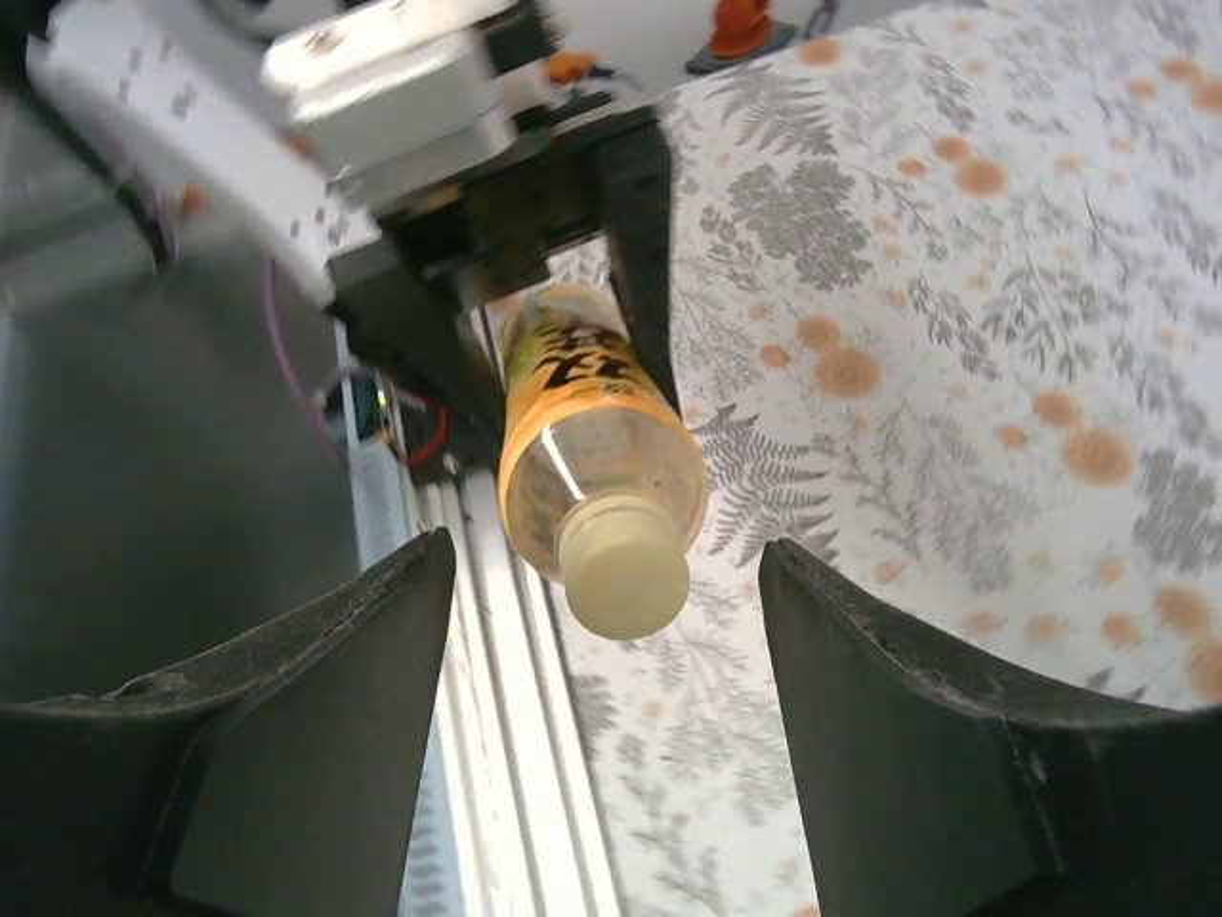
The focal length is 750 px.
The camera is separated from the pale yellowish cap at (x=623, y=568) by 173 mm.
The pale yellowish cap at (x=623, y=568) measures 29 mm across.
